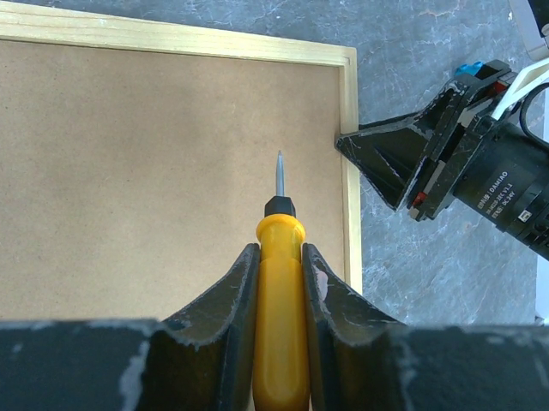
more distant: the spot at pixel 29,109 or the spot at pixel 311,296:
The spot at pixel 29,109
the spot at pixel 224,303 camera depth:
8.8 centimeters
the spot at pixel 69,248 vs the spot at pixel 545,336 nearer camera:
The spot at pixel 545,336
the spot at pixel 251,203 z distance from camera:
27.0 centimeters
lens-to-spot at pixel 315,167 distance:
30.2 centimeters
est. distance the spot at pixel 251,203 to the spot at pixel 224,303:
18.4 centimeters
